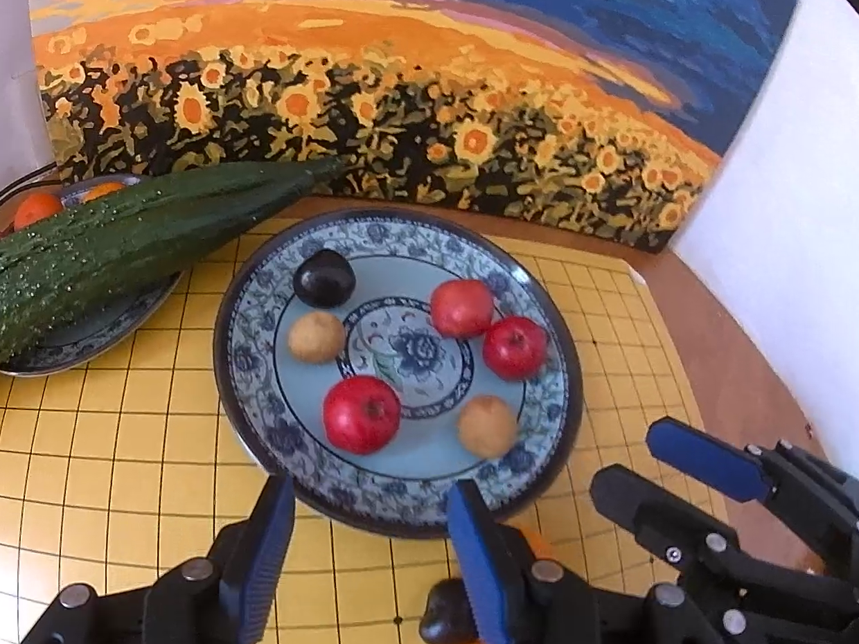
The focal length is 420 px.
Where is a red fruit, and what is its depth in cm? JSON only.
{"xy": [360, 414], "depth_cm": 15.4}
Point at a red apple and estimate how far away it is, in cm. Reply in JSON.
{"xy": [461, 302], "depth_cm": 18.9}
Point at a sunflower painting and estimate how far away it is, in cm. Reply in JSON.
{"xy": [568, 67], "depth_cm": 18.1}
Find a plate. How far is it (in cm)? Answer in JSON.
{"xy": [399, 251], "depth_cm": 22.9}
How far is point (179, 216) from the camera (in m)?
0.166
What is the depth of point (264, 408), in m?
0.169
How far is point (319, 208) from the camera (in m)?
0.253
